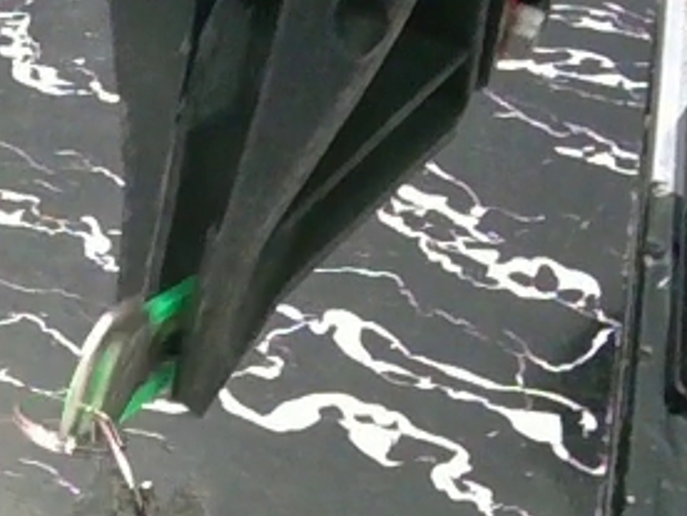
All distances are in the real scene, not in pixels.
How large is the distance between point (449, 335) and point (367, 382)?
4.3 cm

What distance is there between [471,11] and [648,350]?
0.283m

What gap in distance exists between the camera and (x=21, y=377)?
0.352 metres

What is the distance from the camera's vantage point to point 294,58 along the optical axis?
6.02 inches

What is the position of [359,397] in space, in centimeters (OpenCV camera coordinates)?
(0.5, 4.9, 38.2)

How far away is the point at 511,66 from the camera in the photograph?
21.87 inches

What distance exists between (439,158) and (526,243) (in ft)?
0.184

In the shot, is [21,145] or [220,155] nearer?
[220,155]

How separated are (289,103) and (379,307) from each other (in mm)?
263

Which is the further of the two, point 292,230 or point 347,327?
point 347,327

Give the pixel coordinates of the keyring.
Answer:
(125, 469)

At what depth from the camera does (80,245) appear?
1.322ft

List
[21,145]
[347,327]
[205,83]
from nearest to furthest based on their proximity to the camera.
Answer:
[205,83], [347,327], [21,145]

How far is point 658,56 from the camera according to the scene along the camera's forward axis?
1.937 ft

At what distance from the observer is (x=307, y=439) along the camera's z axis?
0.363 m

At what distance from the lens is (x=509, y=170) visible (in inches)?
19.49

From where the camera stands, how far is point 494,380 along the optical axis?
402 mm

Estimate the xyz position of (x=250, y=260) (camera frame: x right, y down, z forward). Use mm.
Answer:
(-15, 1, 175)

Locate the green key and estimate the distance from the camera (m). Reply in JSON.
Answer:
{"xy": [143, 332], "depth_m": 0.176}
